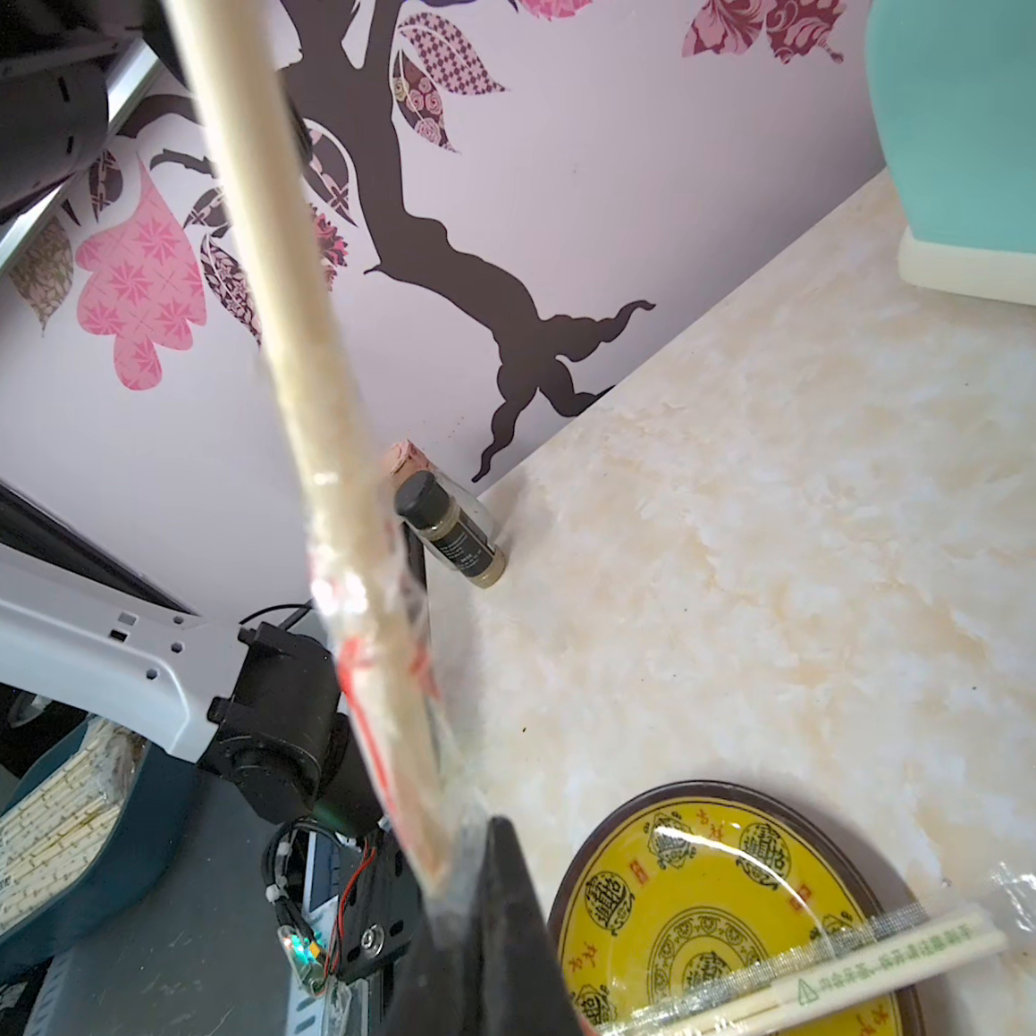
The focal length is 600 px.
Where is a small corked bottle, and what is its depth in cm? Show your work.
Pixel: (428, 508)
Opposite edges: (404, 482), (497, 578)
Span in the image = √((497 - 404)² + (578 - 482)²) = 134 px
Physical span ≈ 11.1 cm
Depth = focal length · physical span / span in the image = 600 · 11.1 / 134 = 49.7 cm
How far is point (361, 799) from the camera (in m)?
0.390
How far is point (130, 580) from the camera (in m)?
0.683
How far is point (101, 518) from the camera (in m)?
0.647
